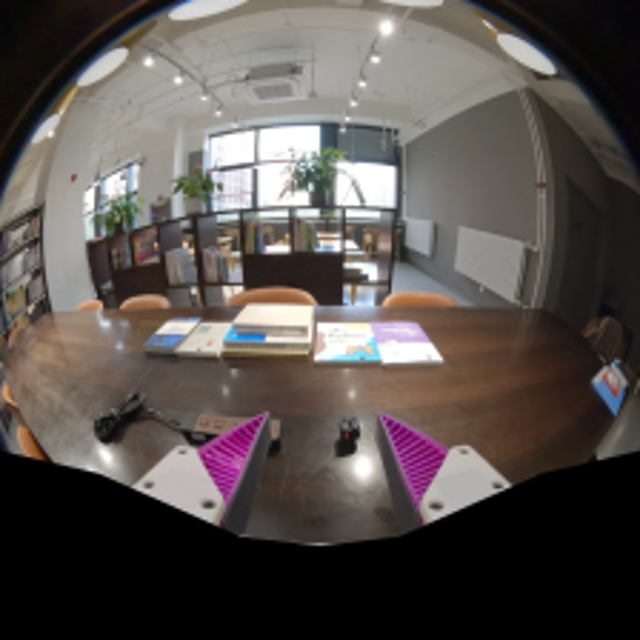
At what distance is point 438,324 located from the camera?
952mm

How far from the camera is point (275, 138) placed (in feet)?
17.185

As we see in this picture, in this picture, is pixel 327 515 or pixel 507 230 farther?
pixel 507 230

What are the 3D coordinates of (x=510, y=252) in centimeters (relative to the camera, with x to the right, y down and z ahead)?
(223.1, -78.1, 222.4)

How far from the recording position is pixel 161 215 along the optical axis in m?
5.268

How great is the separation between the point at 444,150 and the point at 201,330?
15.860 feet

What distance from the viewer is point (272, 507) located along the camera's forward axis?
323 mm

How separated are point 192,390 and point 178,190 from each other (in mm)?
2026

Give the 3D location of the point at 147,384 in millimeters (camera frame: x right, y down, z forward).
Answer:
(-511, 192, 587)

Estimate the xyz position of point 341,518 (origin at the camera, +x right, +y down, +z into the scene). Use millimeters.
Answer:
(34, 322, 305)

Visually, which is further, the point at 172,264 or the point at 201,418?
the point at 172,264

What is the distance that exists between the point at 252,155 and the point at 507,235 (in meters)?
6.121

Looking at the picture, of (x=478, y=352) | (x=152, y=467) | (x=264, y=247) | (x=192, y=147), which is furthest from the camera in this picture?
(x=192, y=147)

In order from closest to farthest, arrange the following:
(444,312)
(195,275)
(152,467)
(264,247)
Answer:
(152,467)
(444,312)
(264,247)
(195,275)

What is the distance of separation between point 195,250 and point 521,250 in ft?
10.756

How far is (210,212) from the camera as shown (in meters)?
1.770

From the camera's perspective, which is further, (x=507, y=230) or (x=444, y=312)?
(x=507, y=230)

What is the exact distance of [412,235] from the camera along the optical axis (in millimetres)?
5381

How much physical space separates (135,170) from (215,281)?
6539 millimetres

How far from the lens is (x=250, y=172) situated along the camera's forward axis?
18.536ft

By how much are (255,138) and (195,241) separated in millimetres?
5390

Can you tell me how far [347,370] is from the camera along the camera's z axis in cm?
68.9

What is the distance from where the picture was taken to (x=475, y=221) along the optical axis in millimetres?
2993
